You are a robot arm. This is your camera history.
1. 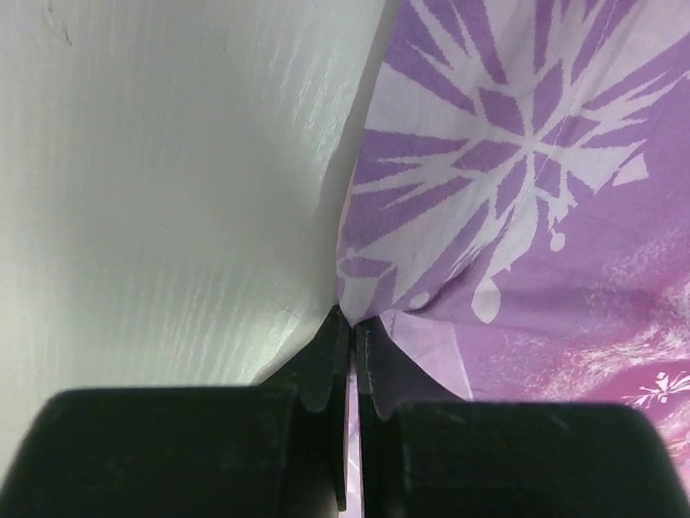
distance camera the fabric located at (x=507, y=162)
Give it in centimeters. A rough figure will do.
12 cm
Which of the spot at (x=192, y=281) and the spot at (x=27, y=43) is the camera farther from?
The spot at (x=192, y=281)
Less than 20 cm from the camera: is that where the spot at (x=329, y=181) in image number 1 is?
Yep
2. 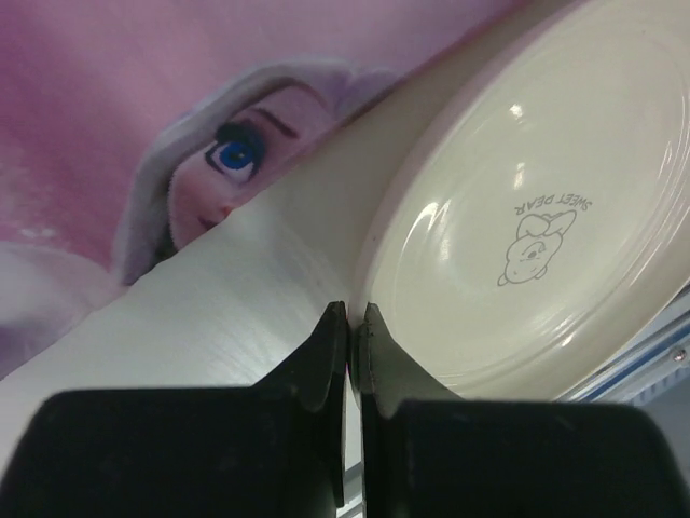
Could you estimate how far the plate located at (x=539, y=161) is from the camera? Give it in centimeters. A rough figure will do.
16 cm
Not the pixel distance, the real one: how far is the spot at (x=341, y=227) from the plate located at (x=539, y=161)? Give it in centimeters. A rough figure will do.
8 cm
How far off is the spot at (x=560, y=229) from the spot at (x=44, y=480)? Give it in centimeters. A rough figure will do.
19 cm
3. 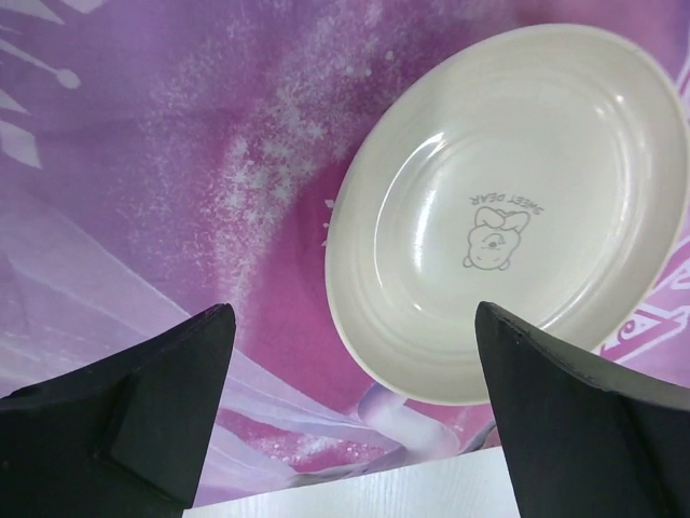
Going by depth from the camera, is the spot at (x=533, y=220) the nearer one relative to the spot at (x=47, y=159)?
Nope
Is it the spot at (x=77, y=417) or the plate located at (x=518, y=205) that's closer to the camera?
The spot at (x=77, y=417)
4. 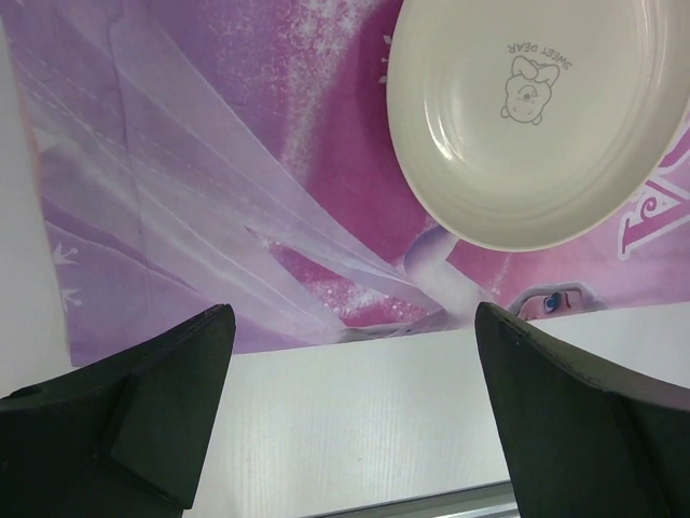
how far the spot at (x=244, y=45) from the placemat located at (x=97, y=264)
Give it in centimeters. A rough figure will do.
14 cm
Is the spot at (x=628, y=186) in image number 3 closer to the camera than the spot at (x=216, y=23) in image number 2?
Nope
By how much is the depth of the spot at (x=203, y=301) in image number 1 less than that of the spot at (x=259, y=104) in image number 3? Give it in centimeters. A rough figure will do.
5 cm
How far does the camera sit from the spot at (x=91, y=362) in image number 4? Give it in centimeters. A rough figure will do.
25 cm
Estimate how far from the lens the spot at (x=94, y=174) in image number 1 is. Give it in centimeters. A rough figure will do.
10 cm
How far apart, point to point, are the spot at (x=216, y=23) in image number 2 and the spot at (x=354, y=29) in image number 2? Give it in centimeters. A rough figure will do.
4 cm
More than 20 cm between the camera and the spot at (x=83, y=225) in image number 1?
Nope
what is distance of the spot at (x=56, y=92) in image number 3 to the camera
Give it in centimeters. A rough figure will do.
16 cm
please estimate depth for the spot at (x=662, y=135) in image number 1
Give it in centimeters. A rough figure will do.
12 cm
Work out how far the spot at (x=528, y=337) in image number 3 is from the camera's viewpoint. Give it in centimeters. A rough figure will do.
11 cm
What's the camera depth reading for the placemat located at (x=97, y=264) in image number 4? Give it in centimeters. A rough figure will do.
23 cm
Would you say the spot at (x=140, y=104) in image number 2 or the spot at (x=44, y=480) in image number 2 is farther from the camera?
The spot at (x=140, y=104) in image number 2
